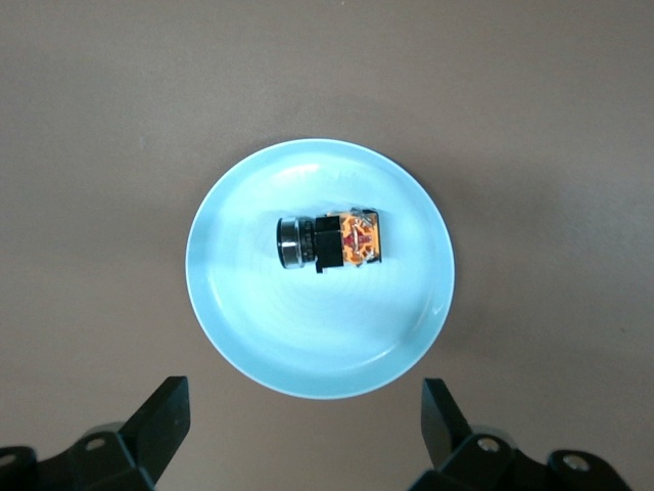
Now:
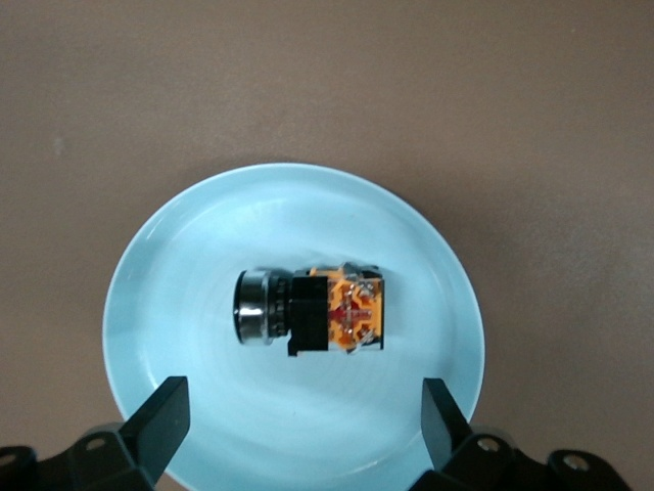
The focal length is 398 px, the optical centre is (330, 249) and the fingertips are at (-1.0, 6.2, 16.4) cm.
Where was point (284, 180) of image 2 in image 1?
[303, 152]
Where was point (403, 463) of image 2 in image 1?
[406, 352]
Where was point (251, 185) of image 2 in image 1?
[280, 158]
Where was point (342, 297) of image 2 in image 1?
[350, 228]
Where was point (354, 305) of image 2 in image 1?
[359, 233]
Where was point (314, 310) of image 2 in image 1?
[332, 238]
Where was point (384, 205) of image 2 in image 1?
[376, 163]
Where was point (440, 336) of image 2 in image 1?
[424, 252]
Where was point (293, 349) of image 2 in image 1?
[320, 267]
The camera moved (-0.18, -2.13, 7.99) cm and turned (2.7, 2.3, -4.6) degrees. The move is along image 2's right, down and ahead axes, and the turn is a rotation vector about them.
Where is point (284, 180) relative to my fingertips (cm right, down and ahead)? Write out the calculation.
Match in image 1: (303, 152)
Lens distortion: small
With the camera's turn undone = (303, 152) rotated by (-2.7, -2.3, 4.6) degrees = (294, 169)
Disparity in y = 169 − 180 = -11 px
Pixels from centre = 169 − 249 = -80 px
Depth = (focal length × move down − pixels from centre × move ahead) / disparity = (398 × (-2.13) − (-80) × 7.99) / (-11) = (-847.74 − (-639.2)) / (-11) = -208.54 / (-11) = 19.0 cm
Right of the camera = (x − centre x) × depth / focal length = (284 − 330) × 19.0 / 398 = -2.2 cm
Down from the camera = (y − centre y) × depth / focal length = (180 − 249) × 19.0 / 398 = -3.3 cm
From the fingertips = (right, down, depth) − fingertips = (-2.2, -3.3, 19.0) − (-1.0, 6.2, 16.4) = (-1.2, -9.5, 2.6) cm
Between the fingers? no
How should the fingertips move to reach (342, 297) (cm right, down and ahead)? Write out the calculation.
Match in image 1: (350, 228)
Lens distortion: small
With the camera's turn undone = (350, 228) rotated by (-2.7, -2.3, 4.6) degrees = (335, 248)
Disparity in y = 248 − 297 = -49 px
Pixels from centre = 248 − 249 = -1 px
Depth = (focal length × move down − pixels from centre × move ahead) / disparity = (398 × (-2.13) − (-1) × 7.99) / (-49) = (-847.74 − (-7.99)) / (-49) = -839.75 / (-49) = 17.1 cm
Right of the camera = (x − centre x) × depth / focal length = (342 − 330) × 17.1 / 398 = 0.5 cm
Down from the camera = (y − centre y) × depth / focal length = (297 − 249) × 17.1 / 398 = 2.1 cm
From the fingertips = (right, down, depth) − fingertips = (0.5, 2.1, 17.1) − (-1.0, 6.2, 16.4) = (1.5, -4.1, 0.7) cm
Between the fingers? no
